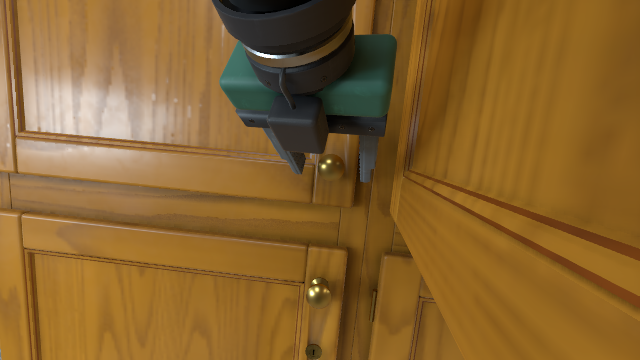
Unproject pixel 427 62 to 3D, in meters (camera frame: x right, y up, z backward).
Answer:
(0.106, 0.116, -0.233)

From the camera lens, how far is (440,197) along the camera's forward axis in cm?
14.1

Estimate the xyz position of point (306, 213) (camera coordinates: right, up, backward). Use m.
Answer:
(-0.020, -0.050, -0.351)

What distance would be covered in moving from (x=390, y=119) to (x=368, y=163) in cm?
12.8

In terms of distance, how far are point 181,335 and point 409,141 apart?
44.7cm

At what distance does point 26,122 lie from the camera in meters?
0.351

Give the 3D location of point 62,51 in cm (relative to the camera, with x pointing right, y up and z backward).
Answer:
(-36.3, 18.1, -33.4)

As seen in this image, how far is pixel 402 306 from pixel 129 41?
53.1 cm

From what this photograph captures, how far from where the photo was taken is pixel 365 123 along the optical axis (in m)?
0.159

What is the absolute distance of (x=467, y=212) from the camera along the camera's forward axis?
105 mm

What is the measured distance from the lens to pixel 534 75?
8.1 cm

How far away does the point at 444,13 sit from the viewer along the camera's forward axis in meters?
0.194

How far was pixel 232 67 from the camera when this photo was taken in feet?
0.509

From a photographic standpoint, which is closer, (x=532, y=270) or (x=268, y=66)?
(x=532, y=270)

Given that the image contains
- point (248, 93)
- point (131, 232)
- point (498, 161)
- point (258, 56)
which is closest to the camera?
point (498, 161)

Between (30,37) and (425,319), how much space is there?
69.5 centimetres

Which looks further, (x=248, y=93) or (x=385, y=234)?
(x=385, y=234)

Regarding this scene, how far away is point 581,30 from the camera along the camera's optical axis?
0.064 metres

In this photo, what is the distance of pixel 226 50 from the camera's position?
1.045 ft

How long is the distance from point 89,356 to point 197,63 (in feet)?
1.666

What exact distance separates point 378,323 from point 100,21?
0.576 metres

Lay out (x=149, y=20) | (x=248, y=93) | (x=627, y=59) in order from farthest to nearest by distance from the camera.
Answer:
(x=149, y=20) → (x=248, y=93) → (x=627, y=59)

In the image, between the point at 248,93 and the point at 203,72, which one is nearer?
the point at 248,93
